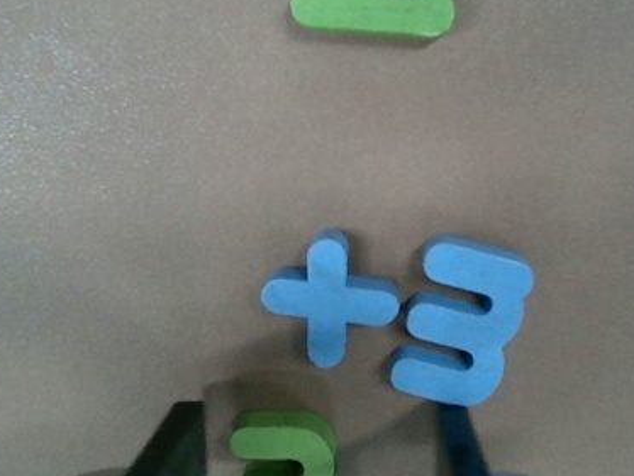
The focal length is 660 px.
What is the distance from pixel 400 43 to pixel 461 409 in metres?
0.084

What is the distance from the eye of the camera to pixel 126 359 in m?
0.161

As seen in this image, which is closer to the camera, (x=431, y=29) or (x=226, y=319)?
(x=431, y=29)

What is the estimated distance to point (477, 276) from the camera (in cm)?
13.8

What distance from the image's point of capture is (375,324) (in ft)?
0.473

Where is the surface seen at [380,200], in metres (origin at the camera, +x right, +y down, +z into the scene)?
(0.014, -0.008, 0.144)

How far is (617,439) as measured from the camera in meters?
0.153

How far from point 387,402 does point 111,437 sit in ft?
0.226

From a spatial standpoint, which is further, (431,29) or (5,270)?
(5,270)

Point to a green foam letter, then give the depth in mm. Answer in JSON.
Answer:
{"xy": [287, 461], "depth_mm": 165}

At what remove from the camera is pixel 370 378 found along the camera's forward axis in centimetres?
15.6

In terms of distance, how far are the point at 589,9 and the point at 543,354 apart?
0.252 ft

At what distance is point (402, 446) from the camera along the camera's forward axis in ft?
0.523

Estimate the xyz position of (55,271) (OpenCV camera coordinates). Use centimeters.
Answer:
(-6.1, 0.8, 15.7)

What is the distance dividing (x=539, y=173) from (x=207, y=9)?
7.9 cm

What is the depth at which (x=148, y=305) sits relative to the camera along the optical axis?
0.514 ft

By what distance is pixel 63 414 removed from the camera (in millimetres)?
167
